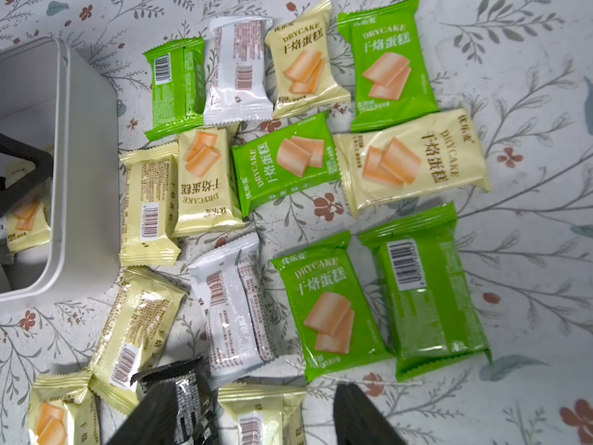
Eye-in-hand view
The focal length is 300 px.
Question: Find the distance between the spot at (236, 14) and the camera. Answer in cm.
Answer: Approximately 26.0 cm.

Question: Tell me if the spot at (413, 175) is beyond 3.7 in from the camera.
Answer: yes

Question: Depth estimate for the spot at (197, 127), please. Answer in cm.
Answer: 22.9 cm.

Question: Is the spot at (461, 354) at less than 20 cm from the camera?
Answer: yes

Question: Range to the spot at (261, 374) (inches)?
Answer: Around 7.5 in.

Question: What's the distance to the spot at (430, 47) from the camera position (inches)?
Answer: Roughly 8.9 in.

